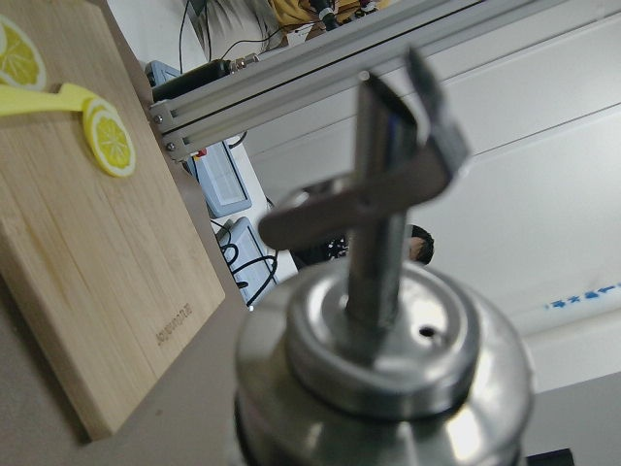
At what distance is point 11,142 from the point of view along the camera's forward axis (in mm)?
284

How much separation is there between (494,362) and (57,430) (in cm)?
25.6

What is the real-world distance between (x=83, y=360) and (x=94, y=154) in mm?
162

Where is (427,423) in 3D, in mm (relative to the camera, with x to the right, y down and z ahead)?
(31, 51, 118)

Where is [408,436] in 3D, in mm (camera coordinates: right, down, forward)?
(25, 53, 116)

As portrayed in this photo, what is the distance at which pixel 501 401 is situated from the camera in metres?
0.12

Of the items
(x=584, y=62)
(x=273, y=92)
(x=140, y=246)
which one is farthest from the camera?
(x=584, y=62)

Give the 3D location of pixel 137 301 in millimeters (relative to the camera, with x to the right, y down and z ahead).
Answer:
(-137, 55, 353)

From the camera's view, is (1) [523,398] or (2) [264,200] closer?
(1) [523,398]

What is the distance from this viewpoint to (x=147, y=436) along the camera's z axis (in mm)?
338

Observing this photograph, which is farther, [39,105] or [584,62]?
[584,62]

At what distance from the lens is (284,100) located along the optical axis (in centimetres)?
49.5

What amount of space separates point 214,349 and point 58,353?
0.721 feet

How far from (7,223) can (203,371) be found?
0.789 ft

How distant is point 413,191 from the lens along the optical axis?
0.397 feet

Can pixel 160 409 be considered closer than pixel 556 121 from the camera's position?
Yes

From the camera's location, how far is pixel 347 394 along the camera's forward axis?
0.12 meters

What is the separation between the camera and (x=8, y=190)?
0.27 m

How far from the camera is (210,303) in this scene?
46.7 cm

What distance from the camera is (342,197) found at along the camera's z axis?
0.13 m

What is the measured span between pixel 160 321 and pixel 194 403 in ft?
0.30

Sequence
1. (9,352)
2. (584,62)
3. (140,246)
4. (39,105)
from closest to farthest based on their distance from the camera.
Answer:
(9,352) < (39,105) < (140,246) < (584,62)

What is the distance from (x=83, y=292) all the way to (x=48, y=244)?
0.04 m
